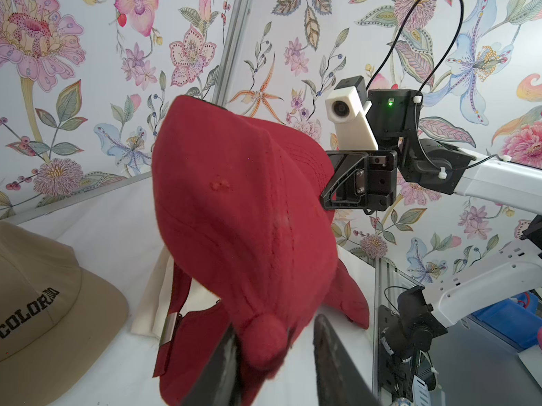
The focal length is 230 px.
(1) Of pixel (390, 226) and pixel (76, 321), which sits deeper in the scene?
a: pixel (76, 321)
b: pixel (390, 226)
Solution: b
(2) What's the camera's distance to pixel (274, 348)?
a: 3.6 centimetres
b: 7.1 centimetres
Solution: b
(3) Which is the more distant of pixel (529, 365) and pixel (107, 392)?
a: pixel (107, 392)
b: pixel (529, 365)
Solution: b
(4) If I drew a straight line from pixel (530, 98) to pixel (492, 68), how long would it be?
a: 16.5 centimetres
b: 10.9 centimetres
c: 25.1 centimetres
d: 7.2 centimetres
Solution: b
